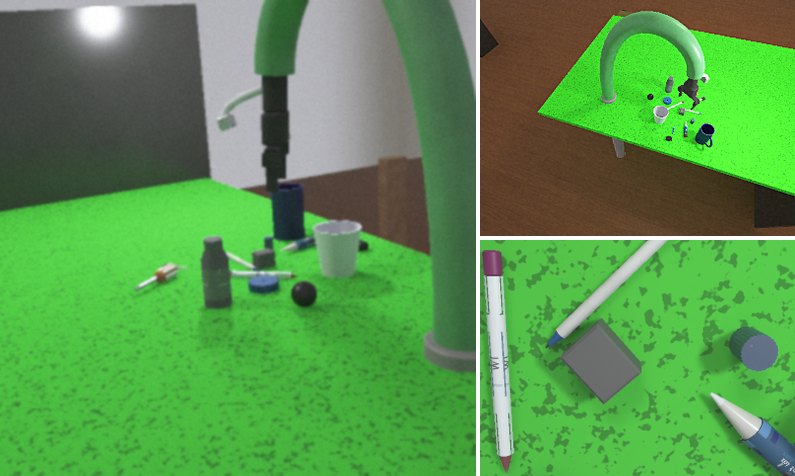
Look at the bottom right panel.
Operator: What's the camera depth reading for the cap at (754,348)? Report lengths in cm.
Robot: About 21.6 cm
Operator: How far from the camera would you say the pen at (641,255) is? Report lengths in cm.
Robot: About 22.9 cm
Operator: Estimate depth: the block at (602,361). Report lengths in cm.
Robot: About 21.9 cm
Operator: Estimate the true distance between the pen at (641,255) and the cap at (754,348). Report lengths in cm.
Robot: About 7.6 cm
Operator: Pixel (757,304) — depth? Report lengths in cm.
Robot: About 24.1 cm
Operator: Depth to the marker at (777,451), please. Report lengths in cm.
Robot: About 24.0 cm
